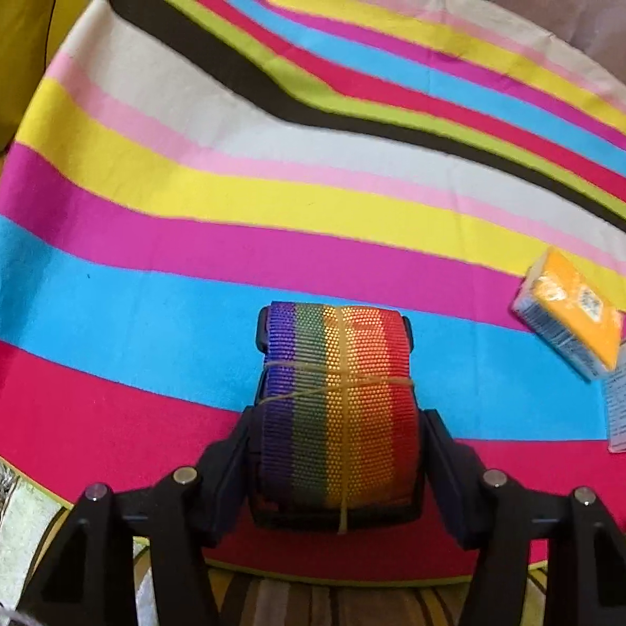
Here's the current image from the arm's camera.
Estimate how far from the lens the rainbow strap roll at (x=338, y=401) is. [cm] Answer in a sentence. Looking through the camera, the rainbow strap roll at (x=338, y=401) is about 9.7 centimeters away.
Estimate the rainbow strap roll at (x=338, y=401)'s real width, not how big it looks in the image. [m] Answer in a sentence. The physical width of the rainbow strap roll at (x=338, y=401) comes out to 0.049 meters.
